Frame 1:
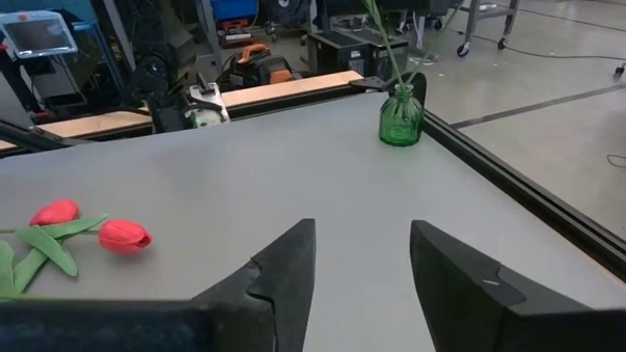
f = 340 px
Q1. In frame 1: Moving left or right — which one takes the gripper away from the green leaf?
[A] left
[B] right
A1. [B] right

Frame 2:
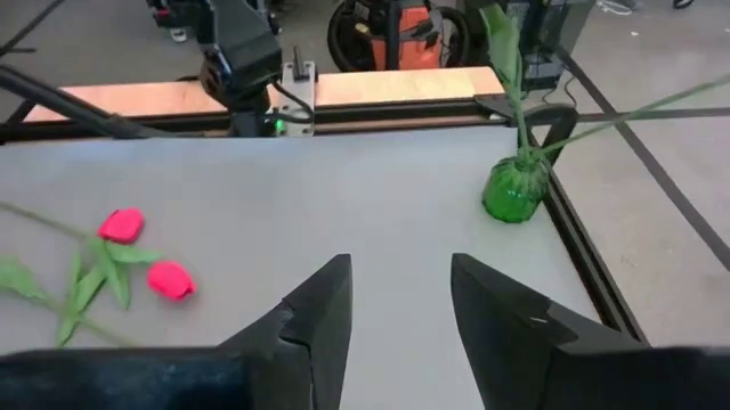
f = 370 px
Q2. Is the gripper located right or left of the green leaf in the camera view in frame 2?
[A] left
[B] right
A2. [B] right

